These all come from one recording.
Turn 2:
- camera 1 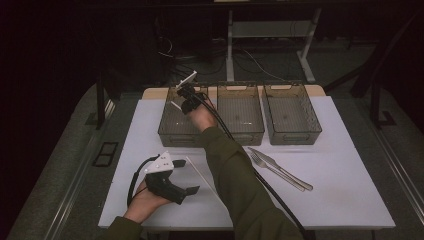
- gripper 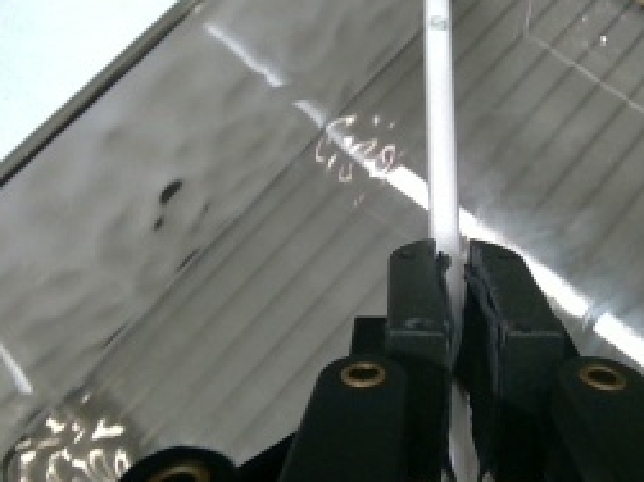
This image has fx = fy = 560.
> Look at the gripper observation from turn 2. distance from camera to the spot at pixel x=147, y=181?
About 141 mm.
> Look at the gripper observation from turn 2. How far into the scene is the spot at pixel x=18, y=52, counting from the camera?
That's 220 mm.
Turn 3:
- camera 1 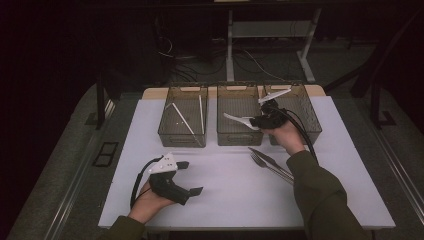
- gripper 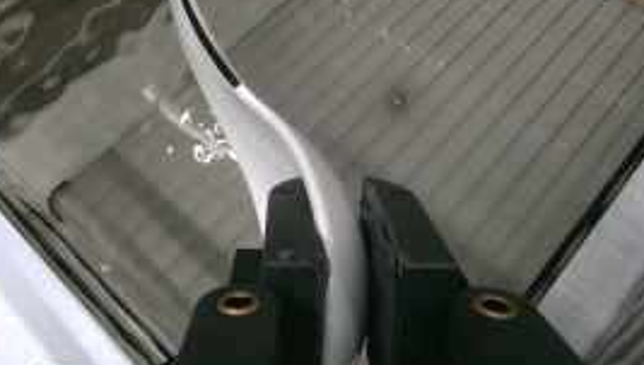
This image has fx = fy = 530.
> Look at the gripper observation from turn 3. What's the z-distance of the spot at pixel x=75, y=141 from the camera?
Close to 193 mm.
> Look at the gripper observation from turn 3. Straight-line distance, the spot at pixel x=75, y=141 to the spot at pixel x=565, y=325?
That's roughly 185 mm.
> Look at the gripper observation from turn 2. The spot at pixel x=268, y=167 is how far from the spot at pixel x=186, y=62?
Just about 54 mm.
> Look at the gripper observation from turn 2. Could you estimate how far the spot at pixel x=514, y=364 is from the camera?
The depth is 70 mm.
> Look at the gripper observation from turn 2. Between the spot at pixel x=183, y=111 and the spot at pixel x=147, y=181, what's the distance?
Close to 20 mm.
